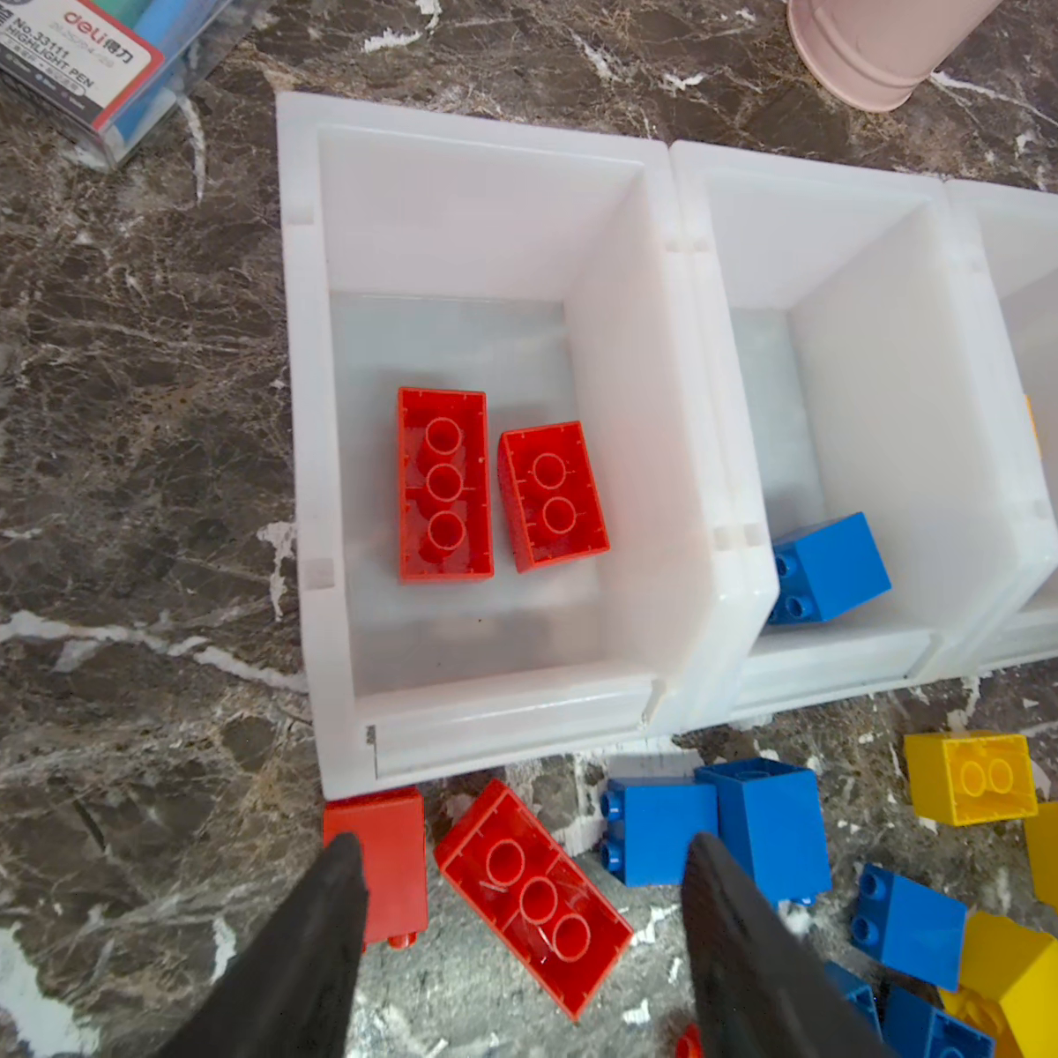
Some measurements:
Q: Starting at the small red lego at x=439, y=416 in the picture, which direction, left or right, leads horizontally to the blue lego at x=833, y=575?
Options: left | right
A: right
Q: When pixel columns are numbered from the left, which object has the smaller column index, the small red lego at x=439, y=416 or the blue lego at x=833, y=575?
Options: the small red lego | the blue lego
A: the small red lego
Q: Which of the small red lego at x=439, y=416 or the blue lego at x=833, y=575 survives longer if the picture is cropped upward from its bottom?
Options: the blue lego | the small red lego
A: the small red lego
